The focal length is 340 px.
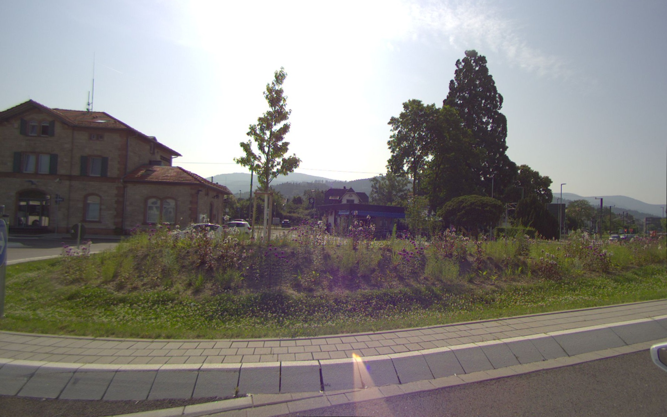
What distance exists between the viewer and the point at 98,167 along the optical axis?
28.6 metres

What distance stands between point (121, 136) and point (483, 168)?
48.7 meters

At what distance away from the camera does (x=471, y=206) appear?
11788 millimetres

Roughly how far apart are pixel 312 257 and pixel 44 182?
104 feet

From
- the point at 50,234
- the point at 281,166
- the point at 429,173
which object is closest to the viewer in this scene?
the point at 281,166

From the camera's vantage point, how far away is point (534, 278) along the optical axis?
7.46 metres

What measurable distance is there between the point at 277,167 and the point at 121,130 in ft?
76.5

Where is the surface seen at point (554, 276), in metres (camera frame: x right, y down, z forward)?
(4.95, 1.43, 7.75)

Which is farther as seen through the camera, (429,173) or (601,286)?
(429,173)

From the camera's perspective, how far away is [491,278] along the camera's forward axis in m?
7.29

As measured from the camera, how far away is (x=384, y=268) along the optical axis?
23.6 feet

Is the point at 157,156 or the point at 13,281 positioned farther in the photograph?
the point at 157,156

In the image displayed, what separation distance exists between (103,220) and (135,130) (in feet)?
25.6

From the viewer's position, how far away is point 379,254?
769cm

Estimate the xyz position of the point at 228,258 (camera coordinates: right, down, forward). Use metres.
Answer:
(-2.21, 0.94, 7.02)

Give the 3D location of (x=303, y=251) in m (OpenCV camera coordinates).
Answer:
(-0.70, 0.84, 7.39)

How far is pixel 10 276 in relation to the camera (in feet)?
25.2

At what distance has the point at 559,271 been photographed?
8449mm

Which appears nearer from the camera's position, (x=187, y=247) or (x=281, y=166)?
(x=187, y=247)

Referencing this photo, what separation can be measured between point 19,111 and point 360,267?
3493 centimetres

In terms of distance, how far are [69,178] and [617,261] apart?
3589 cm

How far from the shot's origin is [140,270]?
22.4 ft

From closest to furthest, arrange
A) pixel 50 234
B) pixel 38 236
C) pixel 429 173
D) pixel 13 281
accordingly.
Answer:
pixel 13 281 < pixel 38 236 < pixel 50 234 < pixel 429 173
